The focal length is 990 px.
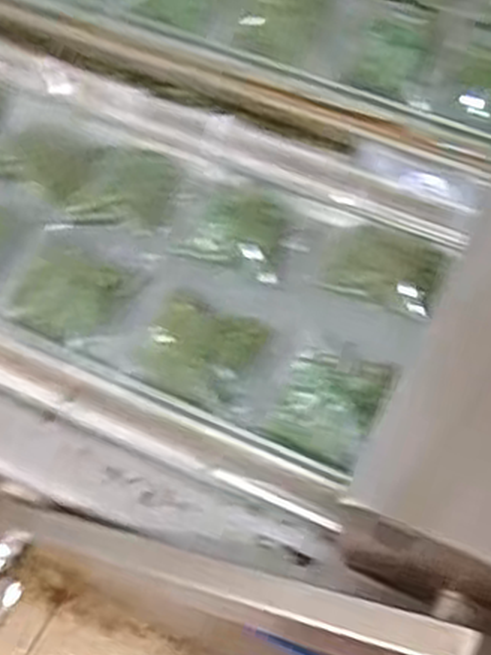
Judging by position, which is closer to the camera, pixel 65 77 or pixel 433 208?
pixel 433 208

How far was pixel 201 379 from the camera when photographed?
65.2 cm

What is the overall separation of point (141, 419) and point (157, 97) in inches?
11.45

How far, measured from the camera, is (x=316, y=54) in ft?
2.563

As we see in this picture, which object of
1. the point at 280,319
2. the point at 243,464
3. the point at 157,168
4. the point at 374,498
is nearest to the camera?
the point at 374,498

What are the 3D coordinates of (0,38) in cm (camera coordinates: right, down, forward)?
(-20.2, -23.9, 83.8)

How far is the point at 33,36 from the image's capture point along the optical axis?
0.836 meters

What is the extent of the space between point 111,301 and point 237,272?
0.088 meters

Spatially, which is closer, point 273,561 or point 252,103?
point 273,561

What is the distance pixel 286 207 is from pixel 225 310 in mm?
92

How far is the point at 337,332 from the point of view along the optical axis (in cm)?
67.6

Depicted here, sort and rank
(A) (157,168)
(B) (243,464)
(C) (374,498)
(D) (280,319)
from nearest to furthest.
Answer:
(C) (374,498), (B) (243,464), (D) (280,319), (A) (157,168)

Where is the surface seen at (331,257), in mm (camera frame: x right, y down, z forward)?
(60, -48, 687)

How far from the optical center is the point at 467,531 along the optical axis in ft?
1.343

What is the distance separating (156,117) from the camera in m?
0.782

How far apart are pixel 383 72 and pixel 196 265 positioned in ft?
0.722

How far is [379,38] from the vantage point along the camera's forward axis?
762 millimetres

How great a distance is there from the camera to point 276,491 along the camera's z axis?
1.973ft

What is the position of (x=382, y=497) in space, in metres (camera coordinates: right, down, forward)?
(0.059, 0.073, 0.421)

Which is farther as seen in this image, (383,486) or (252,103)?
(252,103)

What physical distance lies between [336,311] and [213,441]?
0.131 m

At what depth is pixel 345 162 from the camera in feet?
2.416

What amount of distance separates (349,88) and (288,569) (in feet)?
1.212
